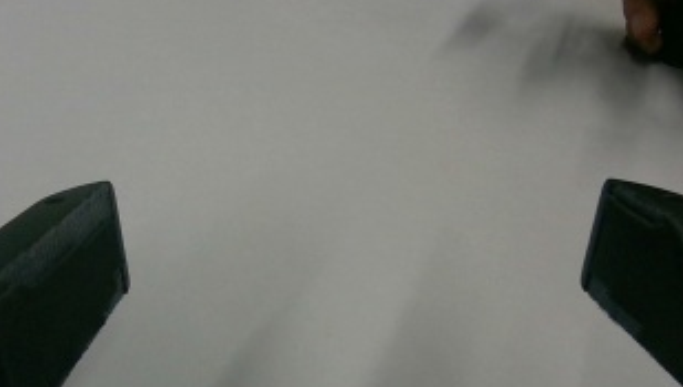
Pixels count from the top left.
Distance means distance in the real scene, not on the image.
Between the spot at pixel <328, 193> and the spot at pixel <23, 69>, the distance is 14.0 cm.
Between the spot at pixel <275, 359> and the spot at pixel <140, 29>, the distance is 18.3 cm.
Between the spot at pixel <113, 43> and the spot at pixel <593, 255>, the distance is 21.9 cm.
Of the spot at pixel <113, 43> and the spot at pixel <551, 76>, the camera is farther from the spot at pixel <551, 76>.
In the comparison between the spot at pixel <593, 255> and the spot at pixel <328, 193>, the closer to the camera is the spot at pixel <593, 255>.
